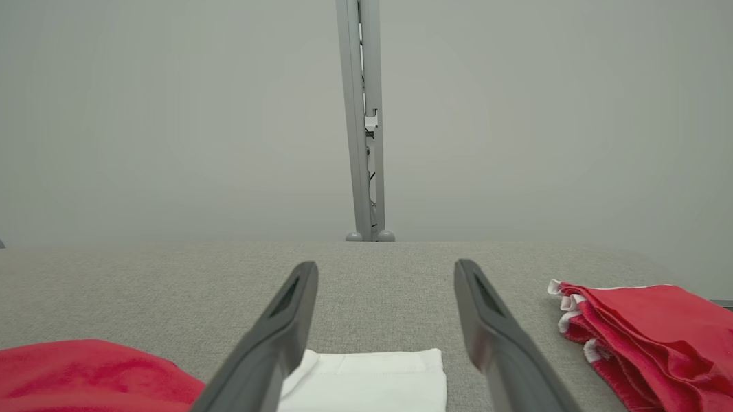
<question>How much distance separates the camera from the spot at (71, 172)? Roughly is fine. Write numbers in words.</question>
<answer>thirty-one inches</answer>
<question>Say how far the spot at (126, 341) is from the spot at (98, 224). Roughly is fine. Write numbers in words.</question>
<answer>twenty-eight inches</answer>
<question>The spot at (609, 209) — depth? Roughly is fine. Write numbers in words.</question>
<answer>twenty-seven inches</answer>
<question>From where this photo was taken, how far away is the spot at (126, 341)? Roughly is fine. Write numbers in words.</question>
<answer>twelve inches</answer>
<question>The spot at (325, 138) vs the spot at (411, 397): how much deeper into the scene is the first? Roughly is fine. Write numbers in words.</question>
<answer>nineteen inches</answer>
